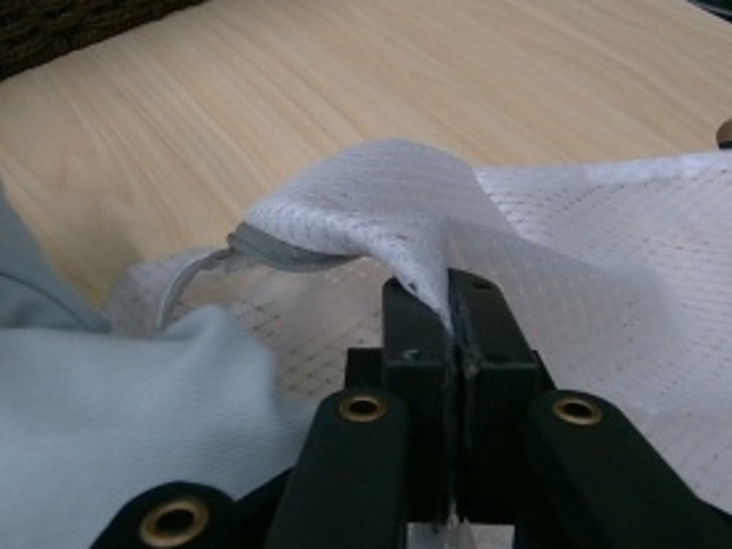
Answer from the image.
* **viewer distance to point x=282, y=57:** 32.8 cm
* **distance from camera to point x=592, y=35:** 33.7 cm
* **point x=54, y=372 depth from viewpoint:** 10.8 cm
* **distance from camera to point x=486, y=25:** 34.4 cm
* **camera-to-point x=224, y=115 distance:** 30.1 cm
* **point x=574, y=186 camera range:** 25.7 cm
* **d(point x=574, y=186, point x=224, y=115):** 17.8 cm
* **point x=714, y=407 depth from viewpoint:** 20.4 cm
